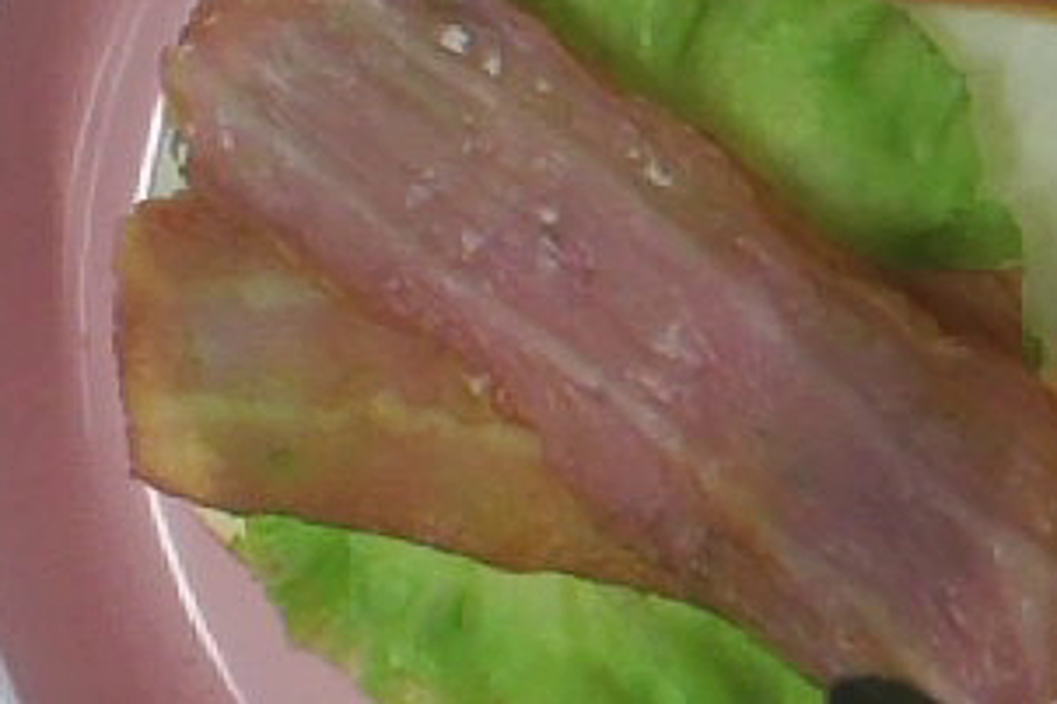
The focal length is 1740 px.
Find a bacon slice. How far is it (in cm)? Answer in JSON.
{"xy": [845, 474], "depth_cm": 18.9}
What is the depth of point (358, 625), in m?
0.239
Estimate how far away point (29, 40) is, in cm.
26.1
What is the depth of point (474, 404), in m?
0.221
